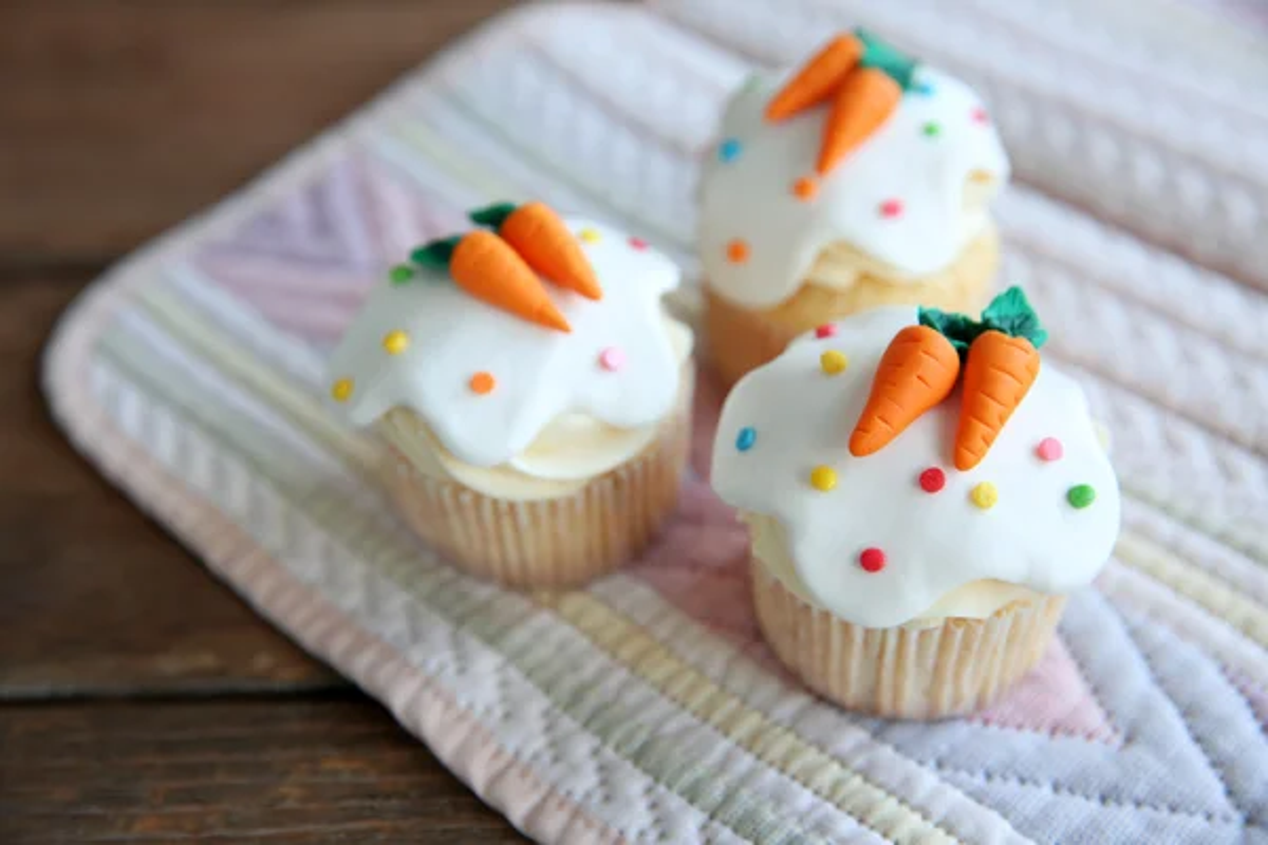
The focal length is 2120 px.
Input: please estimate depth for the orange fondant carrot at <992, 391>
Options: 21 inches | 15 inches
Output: 15 inches
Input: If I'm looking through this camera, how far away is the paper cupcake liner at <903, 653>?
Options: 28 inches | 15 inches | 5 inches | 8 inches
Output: 15 inches
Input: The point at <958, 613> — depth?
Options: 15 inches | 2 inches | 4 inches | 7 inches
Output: 15 inches
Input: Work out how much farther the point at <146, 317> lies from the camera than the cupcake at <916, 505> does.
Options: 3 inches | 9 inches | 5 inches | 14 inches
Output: 5 inches
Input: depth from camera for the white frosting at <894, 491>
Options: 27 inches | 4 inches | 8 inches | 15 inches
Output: 15 inches
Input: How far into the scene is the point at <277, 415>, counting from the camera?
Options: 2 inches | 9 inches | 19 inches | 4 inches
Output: 19 inches
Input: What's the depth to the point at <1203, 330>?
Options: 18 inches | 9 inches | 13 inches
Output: 18 inches
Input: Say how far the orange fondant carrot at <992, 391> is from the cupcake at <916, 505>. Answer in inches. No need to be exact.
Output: 1 inch
